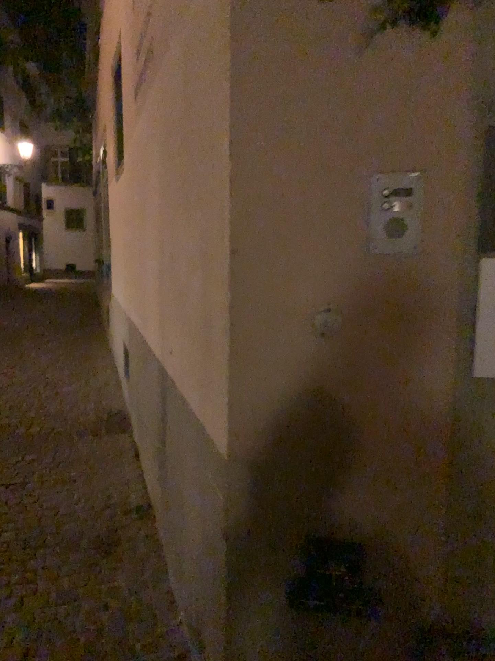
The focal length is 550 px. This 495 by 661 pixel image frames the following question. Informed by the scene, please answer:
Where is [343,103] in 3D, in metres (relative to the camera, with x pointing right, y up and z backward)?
(0.22, 0.50, -1.26)

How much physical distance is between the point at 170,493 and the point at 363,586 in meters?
1.12

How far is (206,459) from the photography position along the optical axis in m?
1.62

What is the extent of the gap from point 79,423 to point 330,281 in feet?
11.9

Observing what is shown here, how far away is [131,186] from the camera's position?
12.1 ft

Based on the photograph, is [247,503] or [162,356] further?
[162,356]

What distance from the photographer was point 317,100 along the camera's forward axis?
127cm

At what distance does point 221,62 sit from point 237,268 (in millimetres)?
510

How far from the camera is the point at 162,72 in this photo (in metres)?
2.32

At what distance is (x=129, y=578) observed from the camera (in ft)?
7.97

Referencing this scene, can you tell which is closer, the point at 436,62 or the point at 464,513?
the point at 436,62

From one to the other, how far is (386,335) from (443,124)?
1.61 feet

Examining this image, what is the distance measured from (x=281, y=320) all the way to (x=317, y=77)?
0.57 m

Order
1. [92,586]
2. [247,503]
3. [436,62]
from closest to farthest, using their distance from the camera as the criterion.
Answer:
[436,62] < [247,503] < [92,586]

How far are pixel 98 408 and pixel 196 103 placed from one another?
12.1 ft

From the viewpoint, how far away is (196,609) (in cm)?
192

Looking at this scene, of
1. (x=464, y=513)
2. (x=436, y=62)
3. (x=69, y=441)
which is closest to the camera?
(x=436, y=62)

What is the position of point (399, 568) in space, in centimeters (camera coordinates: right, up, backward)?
(38, -61, -138)

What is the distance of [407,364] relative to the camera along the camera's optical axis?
131 cm

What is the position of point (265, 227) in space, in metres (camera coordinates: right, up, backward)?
(0.05, 0.23, -1.33)

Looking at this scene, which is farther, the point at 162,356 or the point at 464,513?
the point at 162,356

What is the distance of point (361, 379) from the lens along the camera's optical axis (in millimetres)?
1336

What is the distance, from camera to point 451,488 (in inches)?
52.0
